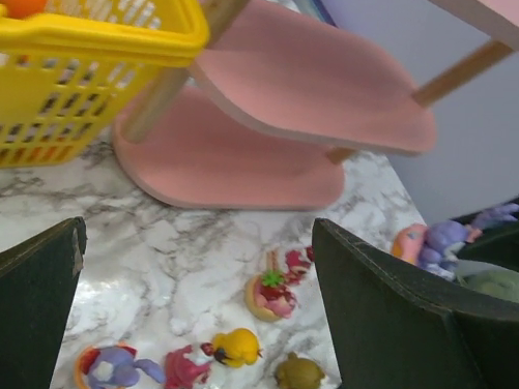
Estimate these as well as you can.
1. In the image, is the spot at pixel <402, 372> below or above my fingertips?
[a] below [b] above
[a] below
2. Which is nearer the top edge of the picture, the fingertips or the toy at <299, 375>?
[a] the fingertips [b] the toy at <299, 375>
[a] the fingertips
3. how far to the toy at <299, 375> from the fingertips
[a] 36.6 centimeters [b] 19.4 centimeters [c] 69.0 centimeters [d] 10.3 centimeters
[a] 36.6 centimeters
